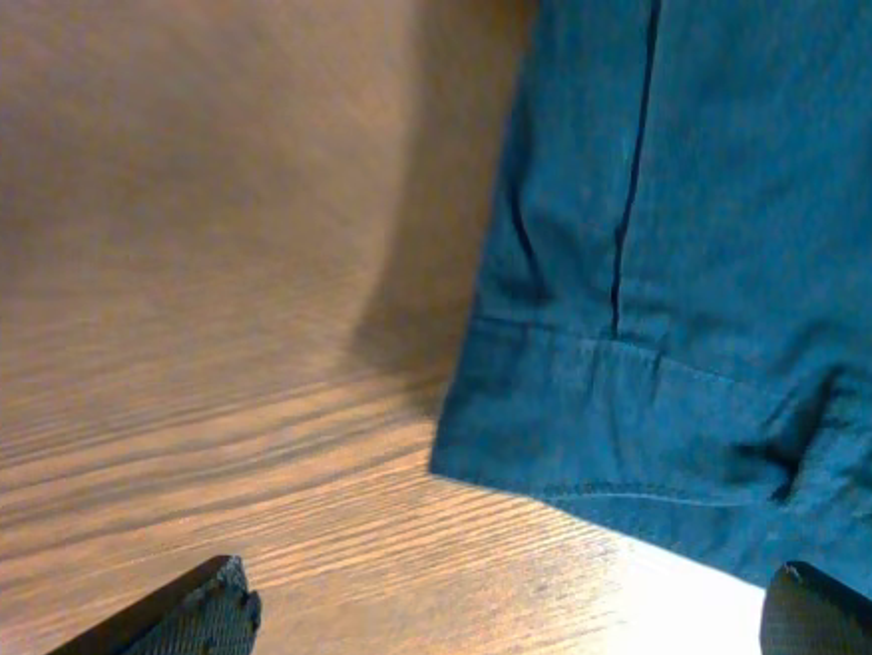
**Is the dark blue garment seen at 805,361 left or right of the robot hand?**
From the hand's current position, the dark blue garment seen at 805,361 is to the right.

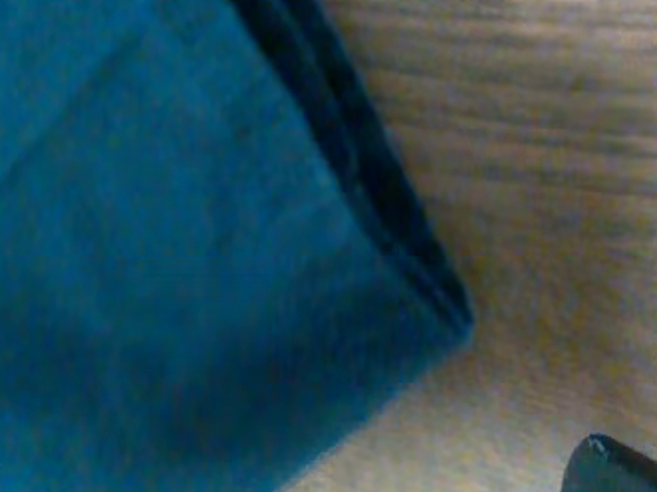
**Is the dark blue garment seen at 30,223 left or right of the robot hand?**
From the hand's current position, the dark blue garment seen at 30,223 is to the left.

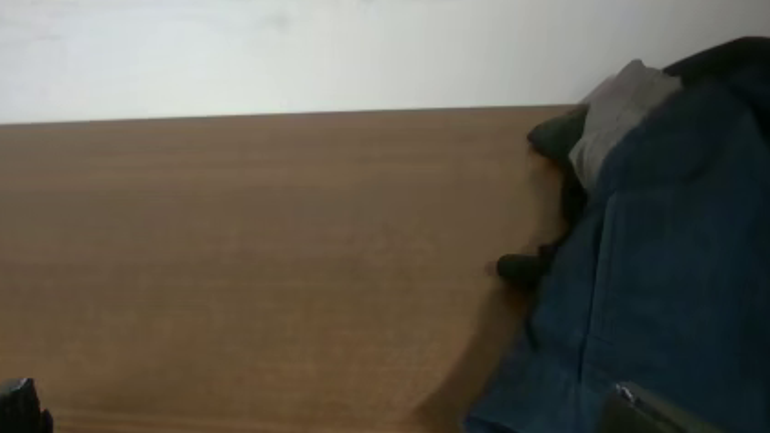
**Is the dark blue garment seen at 723,295 left or right of the robot hand?**
From the hand's current position, the dark blue garment seen at 723,295 is to the right.

